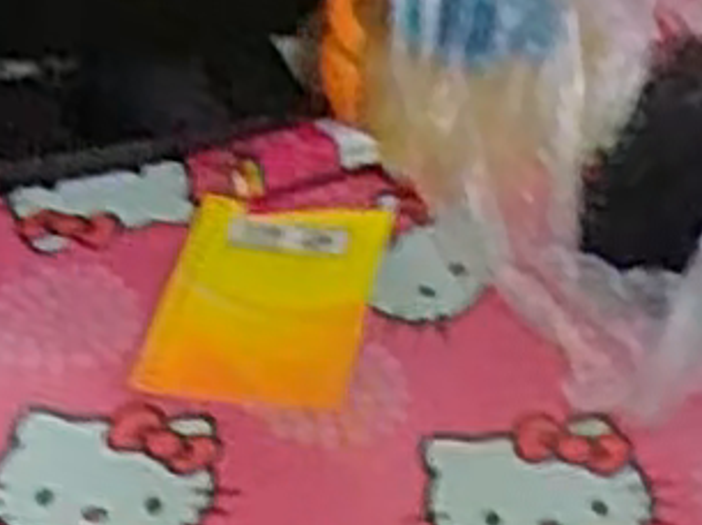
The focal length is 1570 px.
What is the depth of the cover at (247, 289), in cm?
63.2
